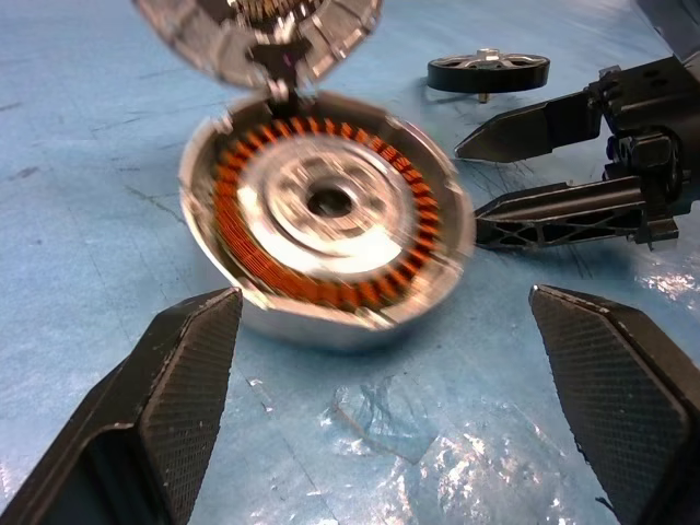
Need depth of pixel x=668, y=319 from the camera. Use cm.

Looks like 18.5 centimetres.

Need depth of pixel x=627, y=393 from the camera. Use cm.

Looks like 7.0 centimetres.

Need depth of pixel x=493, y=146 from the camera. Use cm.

Looks like 24.1 centimetres.

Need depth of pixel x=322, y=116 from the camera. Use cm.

Looks like 17.4 centimetres.

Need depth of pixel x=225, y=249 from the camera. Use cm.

Looks like 13.7 centimetres.

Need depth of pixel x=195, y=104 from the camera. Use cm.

Looks like 26.2 centimetres.

